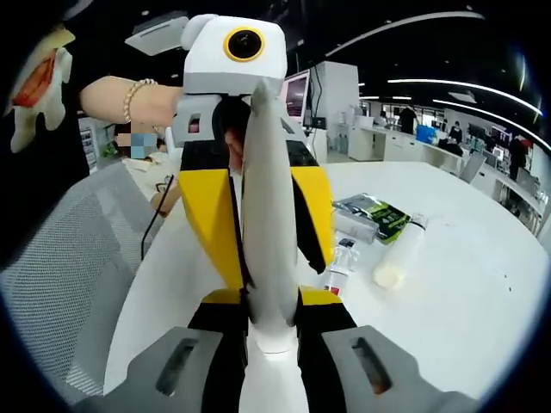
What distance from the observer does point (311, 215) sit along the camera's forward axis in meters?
0.08

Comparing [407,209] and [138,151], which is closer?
[407,209]

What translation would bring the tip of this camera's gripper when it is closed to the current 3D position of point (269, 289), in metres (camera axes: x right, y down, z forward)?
(-0.013, -0.021, -0.057)

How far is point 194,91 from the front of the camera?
10.6cm

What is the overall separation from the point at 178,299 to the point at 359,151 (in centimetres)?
390.3

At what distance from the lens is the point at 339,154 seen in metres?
3.99

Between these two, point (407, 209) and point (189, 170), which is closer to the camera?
point (189, 170)

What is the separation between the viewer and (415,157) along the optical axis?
6.135 feet

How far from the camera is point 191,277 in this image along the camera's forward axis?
21.9cm

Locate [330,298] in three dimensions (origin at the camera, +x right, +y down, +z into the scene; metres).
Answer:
(0.031, 0.049, 0.086)

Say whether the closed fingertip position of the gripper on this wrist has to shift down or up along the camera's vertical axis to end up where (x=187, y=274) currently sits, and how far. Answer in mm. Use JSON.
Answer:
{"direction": "down", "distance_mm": 39}

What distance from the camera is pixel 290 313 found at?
77 mm

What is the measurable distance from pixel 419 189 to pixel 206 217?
1.951 feet

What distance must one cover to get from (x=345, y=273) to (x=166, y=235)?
0.32 m

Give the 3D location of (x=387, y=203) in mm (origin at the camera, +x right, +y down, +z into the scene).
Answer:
(268, -9, 365)

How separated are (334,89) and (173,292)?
16.064ft

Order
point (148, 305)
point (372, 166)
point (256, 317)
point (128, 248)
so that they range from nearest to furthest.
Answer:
1. point (256, 317)
2. point (148, 305)
3. point (128, 248)
4. point (372, 166)

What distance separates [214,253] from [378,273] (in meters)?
0.19

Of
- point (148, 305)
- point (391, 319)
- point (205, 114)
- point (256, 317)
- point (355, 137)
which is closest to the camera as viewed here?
point (256, 317)

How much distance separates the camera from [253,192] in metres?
0.07

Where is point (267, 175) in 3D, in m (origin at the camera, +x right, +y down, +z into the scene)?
(-0.002, -0.011, 0.064)

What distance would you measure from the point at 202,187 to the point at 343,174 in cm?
55.4

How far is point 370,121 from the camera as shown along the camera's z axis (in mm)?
3038

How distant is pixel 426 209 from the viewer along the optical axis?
1.059 feet

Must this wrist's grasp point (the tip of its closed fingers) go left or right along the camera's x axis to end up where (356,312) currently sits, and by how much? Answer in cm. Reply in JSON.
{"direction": "right", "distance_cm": 8.0}

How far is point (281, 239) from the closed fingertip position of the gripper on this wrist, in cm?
7.6

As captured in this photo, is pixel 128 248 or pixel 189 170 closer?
pixel 189 170
